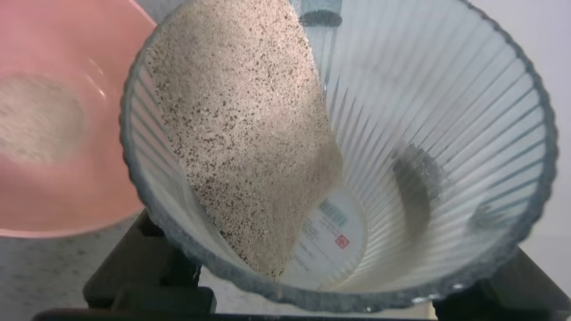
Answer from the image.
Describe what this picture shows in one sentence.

A clear ribbed container holding a speckled beige, sponge-like block is seen from above, with part of a pink dish to its left and dark gripper parts along the bottom edge.

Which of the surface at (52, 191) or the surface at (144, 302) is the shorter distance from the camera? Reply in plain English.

The surface at (144, 302) sits closer.

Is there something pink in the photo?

Yes, there is a pink dish on the left side.

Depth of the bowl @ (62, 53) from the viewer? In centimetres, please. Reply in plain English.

Roughly 19.5 centimetres.

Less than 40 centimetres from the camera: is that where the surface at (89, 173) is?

yes

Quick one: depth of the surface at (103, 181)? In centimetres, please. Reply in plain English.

Looks like 19.4 centimetres.

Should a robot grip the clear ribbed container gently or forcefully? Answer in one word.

Gently

